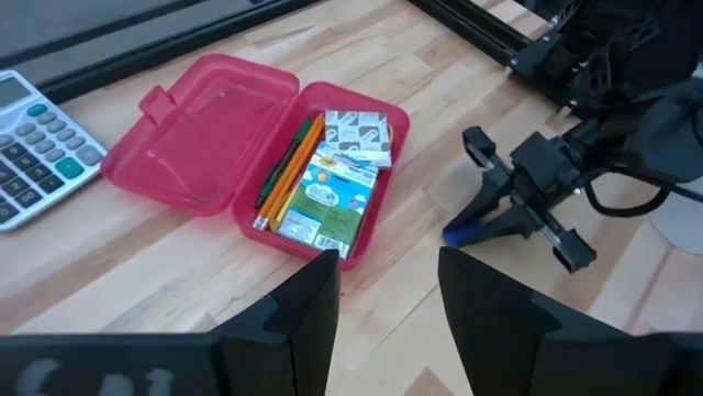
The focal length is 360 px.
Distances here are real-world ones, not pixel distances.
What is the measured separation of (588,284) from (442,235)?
0.563 ft

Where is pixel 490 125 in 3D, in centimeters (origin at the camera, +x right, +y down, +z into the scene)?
(19.1, -10.7, 50.0)

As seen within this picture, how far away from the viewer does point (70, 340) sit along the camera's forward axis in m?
0.04

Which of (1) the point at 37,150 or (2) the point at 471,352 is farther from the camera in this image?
(1) the point at 37,150

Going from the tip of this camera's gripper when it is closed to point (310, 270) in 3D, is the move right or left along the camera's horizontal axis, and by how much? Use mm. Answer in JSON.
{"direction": "left", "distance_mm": 21}

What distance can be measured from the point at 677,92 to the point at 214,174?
0.43 m

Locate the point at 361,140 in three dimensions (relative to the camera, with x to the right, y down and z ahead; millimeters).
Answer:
(8, -72, 420)

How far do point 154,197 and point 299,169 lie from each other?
0.495 feet

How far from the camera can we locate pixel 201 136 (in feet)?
1.35

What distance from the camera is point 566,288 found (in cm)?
38.7

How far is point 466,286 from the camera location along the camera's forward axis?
84 mm

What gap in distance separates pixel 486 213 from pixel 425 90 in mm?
220

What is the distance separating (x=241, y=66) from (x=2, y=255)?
12.28 inches

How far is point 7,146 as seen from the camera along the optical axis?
35.1cm

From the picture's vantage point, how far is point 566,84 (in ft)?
1.75

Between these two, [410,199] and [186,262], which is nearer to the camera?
[186,262]

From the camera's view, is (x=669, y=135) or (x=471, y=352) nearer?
(x=471, y=352)

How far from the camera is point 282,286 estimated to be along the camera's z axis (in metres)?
0.08

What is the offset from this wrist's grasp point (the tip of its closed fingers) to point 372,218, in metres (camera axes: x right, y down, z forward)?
(0.008, -0.002, 0.254)

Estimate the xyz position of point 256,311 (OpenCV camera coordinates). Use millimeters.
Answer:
(-18, 20, 66)

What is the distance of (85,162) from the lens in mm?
363

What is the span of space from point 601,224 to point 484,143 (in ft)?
0.65

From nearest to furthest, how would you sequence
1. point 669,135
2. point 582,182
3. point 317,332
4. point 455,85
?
point 317,332, point 669,135, point 582,182, point 455,85

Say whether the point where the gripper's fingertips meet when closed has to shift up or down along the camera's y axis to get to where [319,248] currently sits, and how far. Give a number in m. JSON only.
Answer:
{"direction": "down", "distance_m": 0.024}

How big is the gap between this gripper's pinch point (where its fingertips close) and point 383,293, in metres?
0.26

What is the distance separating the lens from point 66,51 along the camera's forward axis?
1583 millimetres

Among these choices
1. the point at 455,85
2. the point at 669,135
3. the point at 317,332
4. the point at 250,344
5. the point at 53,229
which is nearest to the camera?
the point at 250,344
